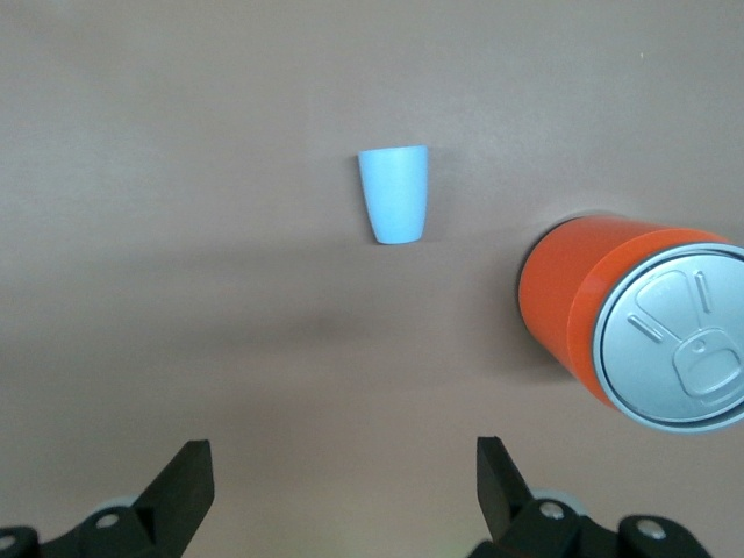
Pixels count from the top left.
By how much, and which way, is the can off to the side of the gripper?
Right by 22.5 cm.

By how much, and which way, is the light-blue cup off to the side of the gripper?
Right by 3.4 cm.

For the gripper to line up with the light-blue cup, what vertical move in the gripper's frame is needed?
Up by 13.9 cm.

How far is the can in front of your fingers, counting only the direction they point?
Roughly 20.3 cm.

